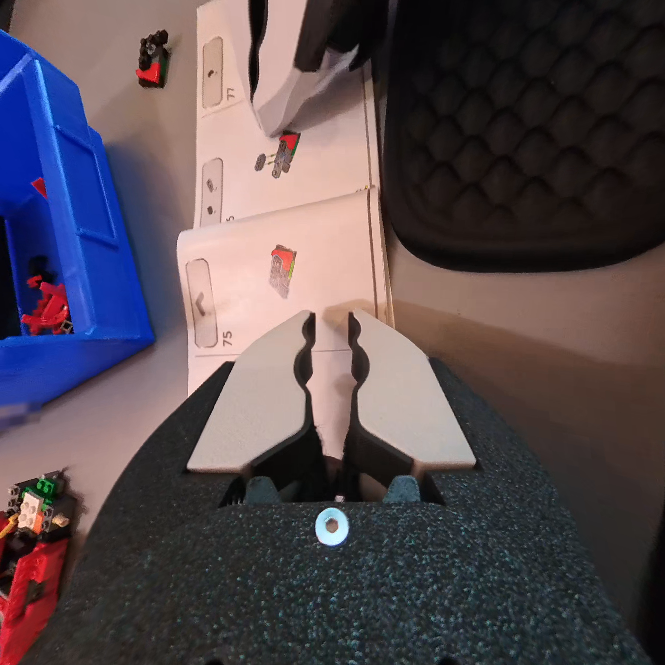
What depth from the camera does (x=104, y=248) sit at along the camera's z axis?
0.17m

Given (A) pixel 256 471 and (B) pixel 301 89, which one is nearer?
(A) pixel 256 471

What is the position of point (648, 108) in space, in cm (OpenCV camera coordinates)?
(11.7, -8.3, 10.3)

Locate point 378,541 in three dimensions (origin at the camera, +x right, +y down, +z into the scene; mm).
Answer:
(8, 36, 48)

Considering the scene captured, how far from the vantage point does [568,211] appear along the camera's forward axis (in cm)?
10.9

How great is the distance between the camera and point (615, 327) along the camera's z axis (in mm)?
114

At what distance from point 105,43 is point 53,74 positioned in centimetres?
10.6

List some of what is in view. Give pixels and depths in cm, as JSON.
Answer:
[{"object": "blue bin", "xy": [72, 215], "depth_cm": 15.6}, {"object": "larger red lego build", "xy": [28, 539], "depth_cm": 19.2}, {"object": "open instruction booklet", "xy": [287, 223], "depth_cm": 16.5}]

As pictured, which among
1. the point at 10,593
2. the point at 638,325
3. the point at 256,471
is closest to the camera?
the point at 256,471

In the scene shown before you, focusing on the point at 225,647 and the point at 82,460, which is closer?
the point at 225,647

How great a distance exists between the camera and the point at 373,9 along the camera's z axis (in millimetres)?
136

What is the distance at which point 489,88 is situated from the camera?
0.12 metres

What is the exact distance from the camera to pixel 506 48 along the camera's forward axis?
0.12 metres

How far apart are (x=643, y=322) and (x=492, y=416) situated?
9.3 cm

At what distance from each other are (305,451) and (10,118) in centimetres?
31.7

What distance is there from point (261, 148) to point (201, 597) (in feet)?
0.70

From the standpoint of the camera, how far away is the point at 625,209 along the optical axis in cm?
10.3
